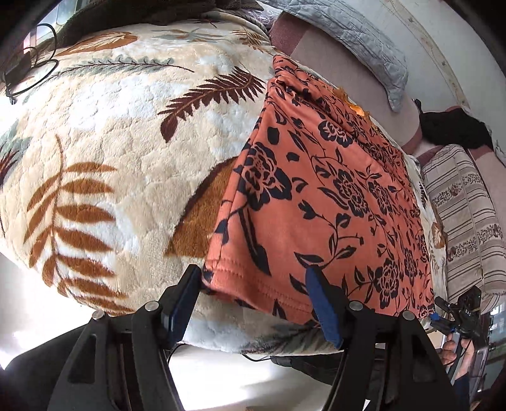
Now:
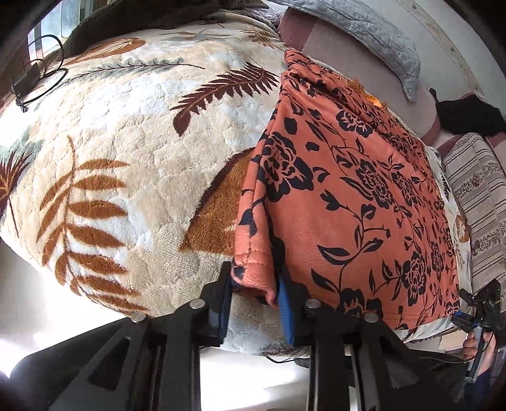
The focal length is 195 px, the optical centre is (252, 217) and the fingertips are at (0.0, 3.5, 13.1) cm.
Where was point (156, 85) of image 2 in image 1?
[145, 86]
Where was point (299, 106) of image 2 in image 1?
[283, 115]
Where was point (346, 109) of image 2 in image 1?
[328, 119]
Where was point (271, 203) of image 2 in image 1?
[253, 212]
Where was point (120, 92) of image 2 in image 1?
[110, 91]
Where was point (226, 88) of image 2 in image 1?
[213, 94]
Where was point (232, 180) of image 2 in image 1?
[215, 189]
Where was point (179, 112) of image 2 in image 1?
[166, 117]
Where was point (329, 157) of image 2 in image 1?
[308, 167]
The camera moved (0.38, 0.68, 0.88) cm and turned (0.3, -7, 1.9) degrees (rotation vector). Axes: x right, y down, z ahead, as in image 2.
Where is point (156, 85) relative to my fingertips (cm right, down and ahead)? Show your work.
Same point in image 1: (145, 86)
Lens distortion: too large to triangulate
Depth by eye ≈ 15.7 cm
Right of the camera ≈ -10.5 cm
Down from the camera ≈ -14.5 cm
From the fingertips = (right, down, depth) - fingertips = (-10.5, -14.5, 15.7) - (0.0, 3.5, 13.1) = (-10.5, -18.0, 2.6) cm
Is that point where the fingertips would close? no
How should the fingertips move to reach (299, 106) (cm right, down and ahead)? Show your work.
Same point in image 1: (283, 115)
Lens distortion: too large to triangulate
Depth by eye ≈ 20.8 cm
Right of the camera ≈ 5.9 cm
Down from the camera ≈ -13.7 cm
From the fingertips = (right, down, depth) - fingertips = (5.9, -13.7, 20.8) - (0.0, 3.5, 13.1) = (5.9, -17.2, 7.7) cm
Is that point where the fingertips would close? no
